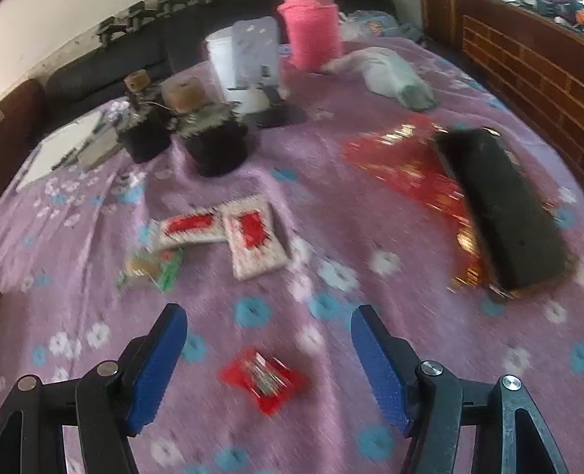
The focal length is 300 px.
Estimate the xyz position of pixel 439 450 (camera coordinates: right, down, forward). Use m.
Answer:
(0.033, 0.045, 0.046)

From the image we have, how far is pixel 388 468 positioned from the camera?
0.117 meters

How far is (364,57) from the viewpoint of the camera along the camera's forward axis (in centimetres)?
29.2

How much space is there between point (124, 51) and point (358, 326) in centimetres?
157.6

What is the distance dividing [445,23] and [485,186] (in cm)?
133.0

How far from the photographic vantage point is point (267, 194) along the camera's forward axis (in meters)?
0.248

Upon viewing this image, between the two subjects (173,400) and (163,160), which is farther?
(163,160)

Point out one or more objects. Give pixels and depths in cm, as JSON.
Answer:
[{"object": "long black case", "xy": [503, 212], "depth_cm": 18.3}, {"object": "white tub", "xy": [227, 66], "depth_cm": 30.0}, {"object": "green-edged snack", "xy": [149, 269], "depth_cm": 21.4}, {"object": "pink-sleeved bottle", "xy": [310, 26], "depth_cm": 34.3}, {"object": "small red candy", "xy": [262, 378], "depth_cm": 15.9}]

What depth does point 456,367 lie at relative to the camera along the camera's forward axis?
14.4 cm

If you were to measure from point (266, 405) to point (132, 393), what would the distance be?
0.108 m

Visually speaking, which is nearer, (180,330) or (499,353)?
(180,330)

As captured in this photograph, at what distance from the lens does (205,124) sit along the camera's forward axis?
0.255 m

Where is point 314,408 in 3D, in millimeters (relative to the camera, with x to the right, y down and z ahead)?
(14, 94, 146)

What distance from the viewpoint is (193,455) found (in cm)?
13.5

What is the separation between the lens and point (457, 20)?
2.817 feet

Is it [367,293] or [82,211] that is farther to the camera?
[82,211]

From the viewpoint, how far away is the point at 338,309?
179mm

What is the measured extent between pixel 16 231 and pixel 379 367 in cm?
50.9
